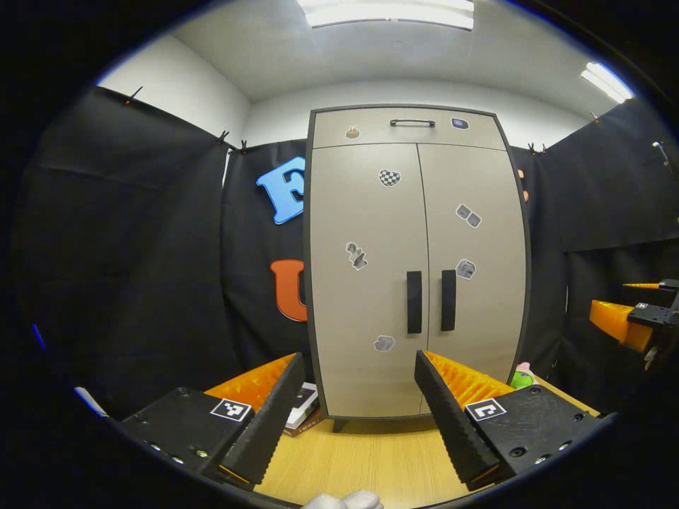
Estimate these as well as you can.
Estimate how far from the lens point (310, 95) is. (Unit: centimetres) Roughly is fine.
128 cm.

How far do you reckon point (271, 411) is from point (325, 196)? (Unit: centimetres) Roughly is fine.
Around 45 cm, point to point.

How far into the scene is point (228, 303), counting from the camera? (Unit: centimetres) Roughly is fine.
The camera is 100 cm from point (228, 303).

